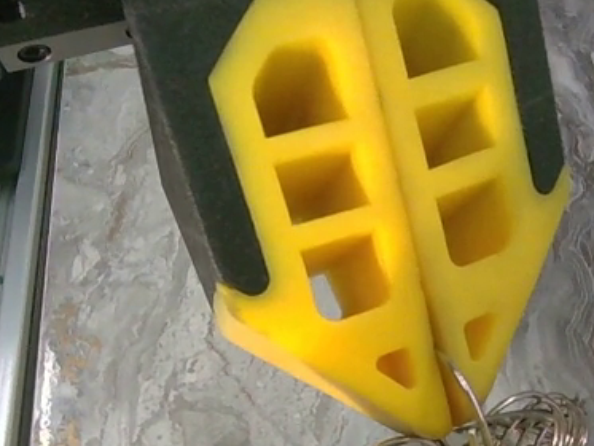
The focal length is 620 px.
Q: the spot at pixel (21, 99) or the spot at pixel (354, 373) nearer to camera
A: the spot at pixel (354, 373)
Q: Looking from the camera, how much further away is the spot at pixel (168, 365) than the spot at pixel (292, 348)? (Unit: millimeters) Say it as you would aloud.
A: one hundred ninety-nine millimetres
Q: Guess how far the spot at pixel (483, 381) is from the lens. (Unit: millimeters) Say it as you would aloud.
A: eighty-five millimetres
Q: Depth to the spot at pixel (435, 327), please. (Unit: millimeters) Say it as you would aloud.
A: eighty-three millimetres
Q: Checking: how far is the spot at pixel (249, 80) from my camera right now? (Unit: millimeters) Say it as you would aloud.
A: seventy-four millimetres
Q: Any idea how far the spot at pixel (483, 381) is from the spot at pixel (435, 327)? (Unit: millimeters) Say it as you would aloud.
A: eleven millimetres
